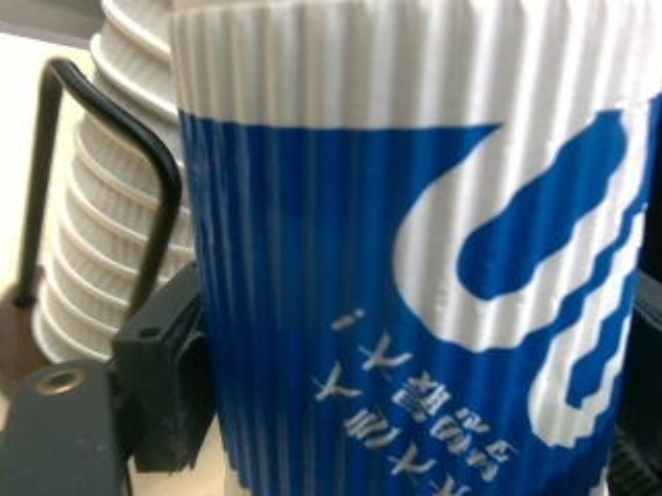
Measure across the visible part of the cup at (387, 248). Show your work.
True size ~ 5.8 cm
Edges: (197, 248), (640, 248)
Size in pixels = 640 - 197 = 443 px
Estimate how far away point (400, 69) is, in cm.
4.2
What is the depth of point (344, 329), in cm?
5.2
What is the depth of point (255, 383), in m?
0.061
